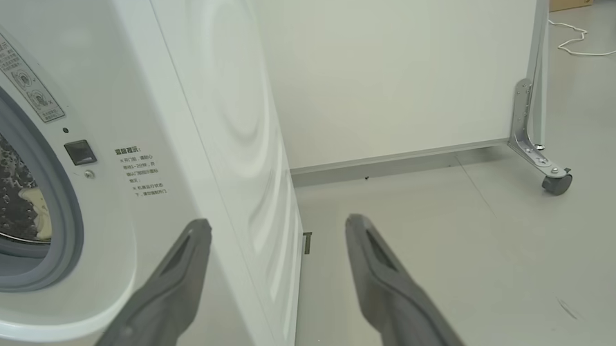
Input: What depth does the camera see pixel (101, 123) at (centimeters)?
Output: 25 centimeters
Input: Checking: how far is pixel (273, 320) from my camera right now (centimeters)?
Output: 46 centimeters
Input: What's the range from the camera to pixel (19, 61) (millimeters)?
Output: 245 millimeters
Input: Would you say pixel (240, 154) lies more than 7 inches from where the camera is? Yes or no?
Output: Yes
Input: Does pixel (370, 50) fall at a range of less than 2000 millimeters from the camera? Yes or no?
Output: Yes
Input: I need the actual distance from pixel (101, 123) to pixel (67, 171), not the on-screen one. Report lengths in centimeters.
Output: 9 centimeters
